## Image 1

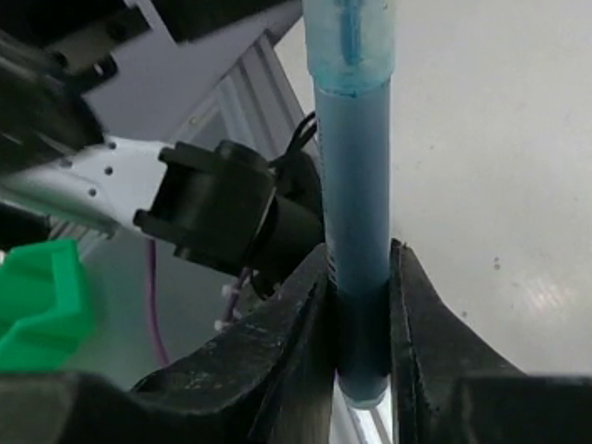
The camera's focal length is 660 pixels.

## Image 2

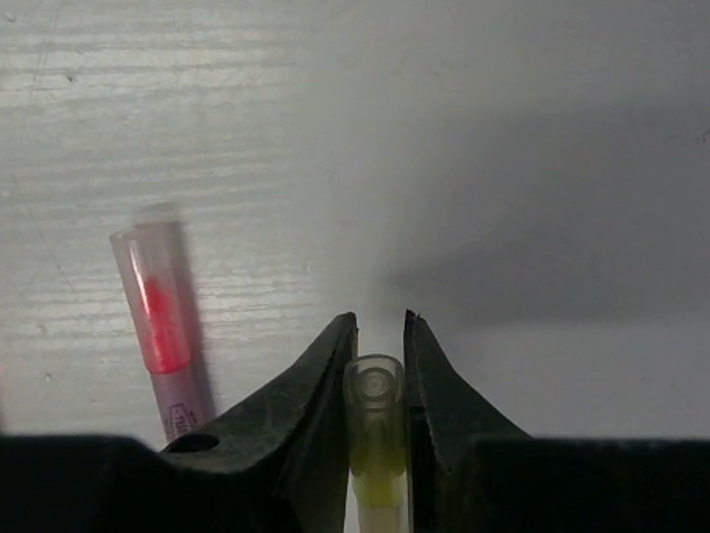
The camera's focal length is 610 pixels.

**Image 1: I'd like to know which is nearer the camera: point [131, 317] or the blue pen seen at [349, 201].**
the blue pen seen at [349, 201]

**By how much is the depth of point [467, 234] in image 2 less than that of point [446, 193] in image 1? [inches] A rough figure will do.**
13 inches

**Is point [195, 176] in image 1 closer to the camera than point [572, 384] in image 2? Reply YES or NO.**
NO

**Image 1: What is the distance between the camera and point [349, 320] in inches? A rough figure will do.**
5 inches

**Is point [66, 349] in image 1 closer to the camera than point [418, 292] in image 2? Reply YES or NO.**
NO

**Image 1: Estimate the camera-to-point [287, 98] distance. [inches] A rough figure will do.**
26 inches

